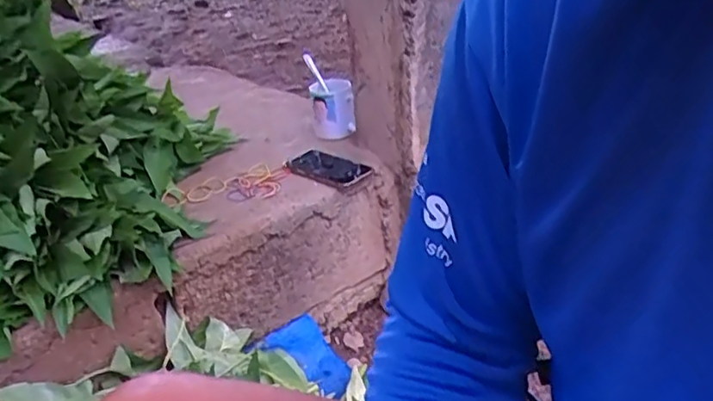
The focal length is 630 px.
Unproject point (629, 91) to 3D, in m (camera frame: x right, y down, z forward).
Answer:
(0.092, -0.037, 0.214)

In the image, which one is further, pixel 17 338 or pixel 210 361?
pixel 210 361

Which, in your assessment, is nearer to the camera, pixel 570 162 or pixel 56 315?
pixel 570 162

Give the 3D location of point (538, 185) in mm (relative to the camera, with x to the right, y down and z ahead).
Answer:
(73, -6, 252)

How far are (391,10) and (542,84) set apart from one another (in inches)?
33.51

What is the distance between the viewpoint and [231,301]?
3.261 ft

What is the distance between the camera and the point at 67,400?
81.4 cm

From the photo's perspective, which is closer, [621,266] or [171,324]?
[621,266]

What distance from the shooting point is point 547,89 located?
0.759ft

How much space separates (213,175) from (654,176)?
3.295ft

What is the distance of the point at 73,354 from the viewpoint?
0.821 meters

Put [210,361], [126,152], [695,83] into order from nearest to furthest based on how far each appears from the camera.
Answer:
1. [695,83]
2. [210,361]
3. [126,152]

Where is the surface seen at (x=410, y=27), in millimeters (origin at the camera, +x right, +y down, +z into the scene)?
(86, -278, 1014)

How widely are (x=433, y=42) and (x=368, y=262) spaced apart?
416 millimetres

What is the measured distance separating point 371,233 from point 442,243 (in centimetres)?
81.6

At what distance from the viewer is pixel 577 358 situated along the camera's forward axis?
27.4cm

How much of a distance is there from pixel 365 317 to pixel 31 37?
0.753 meters

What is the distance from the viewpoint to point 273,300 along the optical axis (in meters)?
1.052

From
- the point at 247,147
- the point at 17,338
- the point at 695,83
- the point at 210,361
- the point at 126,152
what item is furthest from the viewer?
the point at 247,147

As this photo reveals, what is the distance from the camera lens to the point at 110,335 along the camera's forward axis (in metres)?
0.845

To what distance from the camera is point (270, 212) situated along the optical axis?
1.021 meters

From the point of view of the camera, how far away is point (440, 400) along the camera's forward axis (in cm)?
36.2

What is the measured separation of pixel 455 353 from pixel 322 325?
81.2 centimetres
